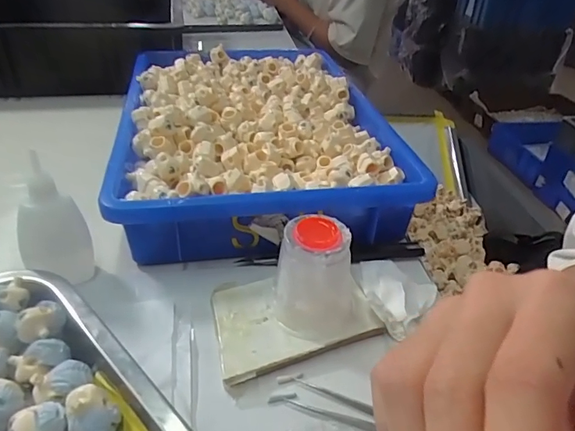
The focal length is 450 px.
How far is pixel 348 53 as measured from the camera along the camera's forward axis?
1.11 m

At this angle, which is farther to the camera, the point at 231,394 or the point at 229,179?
the point at 229,179

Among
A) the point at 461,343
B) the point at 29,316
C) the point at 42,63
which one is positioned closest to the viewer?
the point at 461,343

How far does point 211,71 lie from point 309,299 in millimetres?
352

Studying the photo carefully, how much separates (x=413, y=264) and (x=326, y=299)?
96 millimetres

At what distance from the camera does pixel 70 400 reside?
222 mm

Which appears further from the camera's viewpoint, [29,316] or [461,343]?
[29,316]

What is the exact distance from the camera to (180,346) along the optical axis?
27.7 centimetres

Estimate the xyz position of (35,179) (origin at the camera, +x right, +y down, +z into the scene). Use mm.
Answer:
(-160, -23, 288)

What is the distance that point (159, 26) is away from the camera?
0.59m

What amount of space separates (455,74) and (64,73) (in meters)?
2.53

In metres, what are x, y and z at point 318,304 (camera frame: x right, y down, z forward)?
(0.020, 0.057, 0.290)

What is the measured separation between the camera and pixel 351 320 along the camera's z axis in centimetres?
29.4

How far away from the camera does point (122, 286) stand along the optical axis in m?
0.32

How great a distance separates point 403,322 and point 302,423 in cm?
9.3

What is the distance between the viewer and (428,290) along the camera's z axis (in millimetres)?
328

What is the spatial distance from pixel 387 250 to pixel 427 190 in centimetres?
5.6

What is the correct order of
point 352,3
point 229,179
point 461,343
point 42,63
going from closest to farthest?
point 461,343 → point 229,179 → point 42,63 → point 352,3

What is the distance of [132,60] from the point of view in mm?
590

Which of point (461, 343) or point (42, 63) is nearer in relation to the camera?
point (461, 343)

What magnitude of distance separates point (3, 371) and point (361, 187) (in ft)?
0.81

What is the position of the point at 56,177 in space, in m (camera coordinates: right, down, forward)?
(-0.248, -0.041, 0.487)

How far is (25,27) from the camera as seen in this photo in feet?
1.82
